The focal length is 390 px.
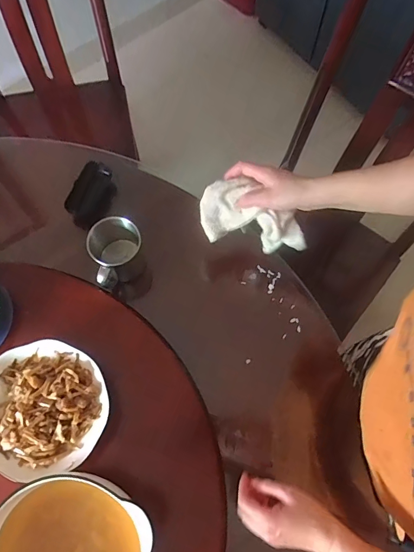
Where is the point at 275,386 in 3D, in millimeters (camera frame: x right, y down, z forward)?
(180, 311, 1010)

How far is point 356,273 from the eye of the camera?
4.629 ft

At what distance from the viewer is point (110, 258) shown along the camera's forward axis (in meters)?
0.670

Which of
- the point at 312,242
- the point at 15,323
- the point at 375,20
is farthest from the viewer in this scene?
the point at 312,242

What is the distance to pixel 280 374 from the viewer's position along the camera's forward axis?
1.000 metres

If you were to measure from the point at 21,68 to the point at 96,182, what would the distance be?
773mm

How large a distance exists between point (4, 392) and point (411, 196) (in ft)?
2.013

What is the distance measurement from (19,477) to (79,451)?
0.274 feet

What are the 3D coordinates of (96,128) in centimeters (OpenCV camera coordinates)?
(-39.7, -49.4, 145.5)

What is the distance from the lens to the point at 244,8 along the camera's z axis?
87.10 inches

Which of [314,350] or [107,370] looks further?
[314,350]

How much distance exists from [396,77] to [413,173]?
0.504 metres

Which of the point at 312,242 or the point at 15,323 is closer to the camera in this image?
the point at 15,323

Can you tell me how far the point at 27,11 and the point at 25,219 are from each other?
1068 millimetres

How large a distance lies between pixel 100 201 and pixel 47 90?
2.534ft

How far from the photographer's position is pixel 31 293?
0.616 meters

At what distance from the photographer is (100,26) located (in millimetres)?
1240

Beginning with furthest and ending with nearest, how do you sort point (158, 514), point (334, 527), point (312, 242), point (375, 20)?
point (312, 242)
point (375, 20)
point (158, 514)
point (334, 527)

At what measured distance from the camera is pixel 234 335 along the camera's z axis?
3.255 feet

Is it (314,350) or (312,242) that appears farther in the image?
(312,242)

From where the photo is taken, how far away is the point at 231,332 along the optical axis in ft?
3.243

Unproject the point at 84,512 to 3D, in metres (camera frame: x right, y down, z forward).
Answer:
(-0.160, 0.309, 0.451)

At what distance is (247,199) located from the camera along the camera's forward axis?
590 mm
